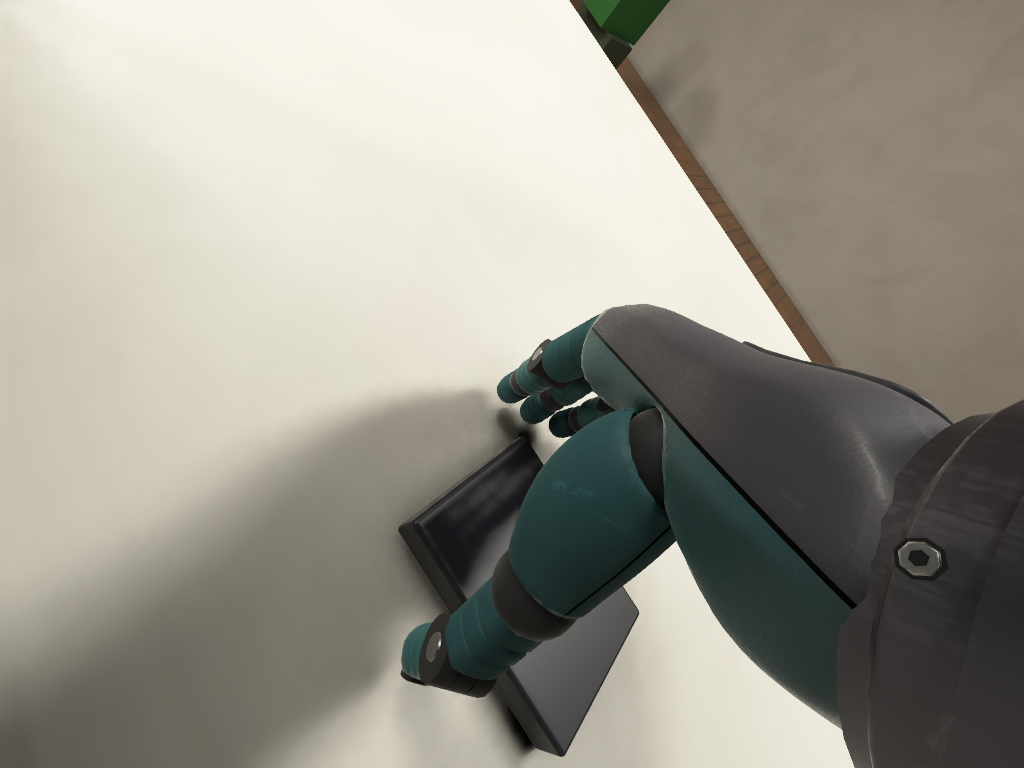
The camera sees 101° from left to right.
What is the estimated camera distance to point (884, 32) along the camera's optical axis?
2.827 metres

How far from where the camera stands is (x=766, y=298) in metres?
0.593

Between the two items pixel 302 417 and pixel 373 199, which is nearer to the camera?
pixel 302 417

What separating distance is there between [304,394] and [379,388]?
1.21 inches

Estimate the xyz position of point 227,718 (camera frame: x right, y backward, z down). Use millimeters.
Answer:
(-79, -117, 93)

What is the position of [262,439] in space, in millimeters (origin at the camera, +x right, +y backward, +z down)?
(-89, -150, 20)

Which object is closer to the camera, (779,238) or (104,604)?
(104,604)

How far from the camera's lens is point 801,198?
11.120 feet

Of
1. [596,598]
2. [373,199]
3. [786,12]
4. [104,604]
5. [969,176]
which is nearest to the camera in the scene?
[596,598]

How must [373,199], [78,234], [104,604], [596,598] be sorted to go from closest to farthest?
1. [596,598]
2. [104,604]
3. [78,234]
4. [373,199]

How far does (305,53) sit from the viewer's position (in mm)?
247

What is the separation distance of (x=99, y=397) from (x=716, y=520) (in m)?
0.171

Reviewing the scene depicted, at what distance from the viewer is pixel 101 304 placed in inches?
5.47

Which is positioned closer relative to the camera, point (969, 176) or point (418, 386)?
point (418, 386)

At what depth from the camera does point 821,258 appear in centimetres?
343.4

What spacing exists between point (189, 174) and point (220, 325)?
0.237 feet

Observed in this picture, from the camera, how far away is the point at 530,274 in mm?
287

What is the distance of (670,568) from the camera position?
24.7cm

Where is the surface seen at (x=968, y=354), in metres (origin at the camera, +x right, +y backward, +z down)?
(3.345, -3.076, -0.216)

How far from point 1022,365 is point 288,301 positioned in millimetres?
4571

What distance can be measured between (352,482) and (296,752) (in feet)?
0.262

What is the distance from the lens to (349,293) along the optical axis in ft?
0.645

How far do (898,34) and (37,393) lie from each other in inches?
175.49
